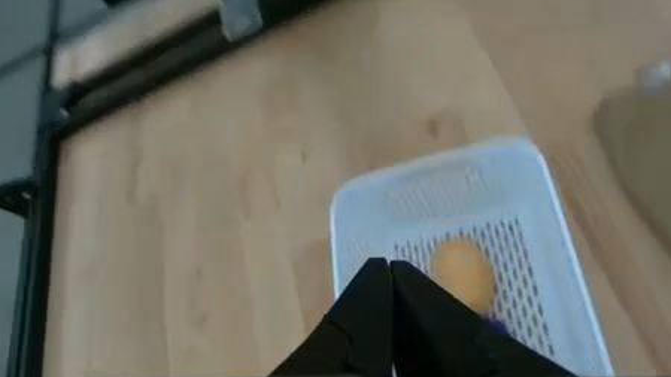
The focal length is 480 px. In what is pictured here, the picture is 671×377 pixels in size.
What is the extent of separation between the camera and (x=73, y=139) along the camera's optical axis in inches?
24.92

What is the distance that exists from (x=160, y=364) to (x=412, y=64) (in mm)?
370

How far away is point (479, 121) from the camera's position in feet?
1.373

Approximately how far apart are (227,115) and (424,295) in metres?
0.487

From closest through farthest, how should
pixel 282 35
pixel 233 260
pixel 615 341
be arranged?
pixel 615 341, pixel 233 260, pixel 282 35

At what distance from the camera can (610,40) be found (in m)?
0.401

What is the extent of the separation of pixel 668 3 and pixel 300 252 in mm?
377

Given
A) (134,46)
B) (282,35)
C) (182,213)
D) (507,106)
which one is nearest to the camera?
(507,106)

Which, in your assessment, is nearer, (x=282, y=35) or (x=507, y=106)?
(x=507, y=106)

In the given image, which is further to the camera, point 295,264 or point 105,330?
point 105,330

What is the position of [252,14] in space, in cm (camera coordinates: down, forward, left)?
(-19.8, 55.6, 9.4)

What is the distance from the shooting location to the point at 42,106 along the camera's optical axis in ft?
2.186

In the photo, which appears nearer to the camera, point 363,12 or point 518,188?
point 518,188

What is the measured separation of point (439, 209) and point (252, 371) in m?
0.207

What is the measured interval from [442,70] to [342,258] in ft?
0.738

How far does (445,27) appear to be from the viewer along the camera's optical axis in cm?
47.5

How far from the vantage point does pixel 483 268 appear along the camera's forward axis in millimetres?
330

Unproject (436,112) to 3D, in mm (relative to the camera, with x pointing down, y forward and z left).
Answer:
(-69, 439, -92)

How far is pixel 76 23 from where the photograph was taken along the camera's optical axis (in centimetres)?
239.2

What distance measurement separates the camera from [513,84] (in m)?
0.420

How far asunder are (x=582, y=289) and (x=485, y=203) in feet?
0.352

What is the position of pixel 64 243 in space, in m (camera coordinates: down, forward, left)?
(0.064, 0.559, 0.311)

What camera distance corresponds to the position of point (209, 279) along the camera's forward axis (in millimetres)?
461
